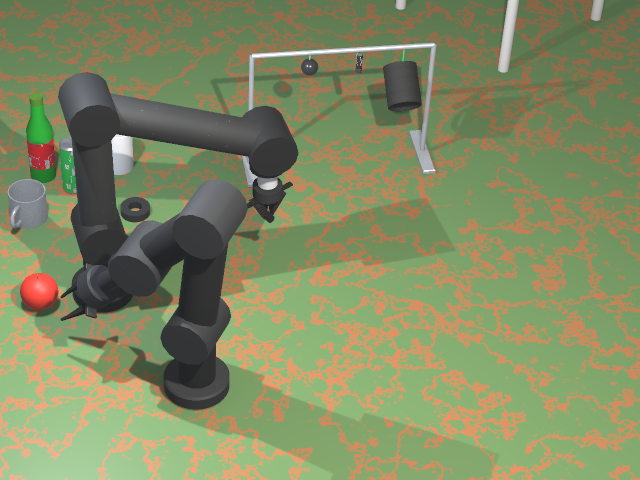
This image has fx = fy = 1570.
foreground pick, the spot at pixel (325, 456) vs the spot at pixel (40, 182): the spot at pixel (325, 456)
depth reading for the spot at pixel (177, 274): 3.47 metres
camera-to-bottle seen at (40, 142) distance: 3.60 metres
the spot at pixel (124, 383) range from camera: 3.22 metres
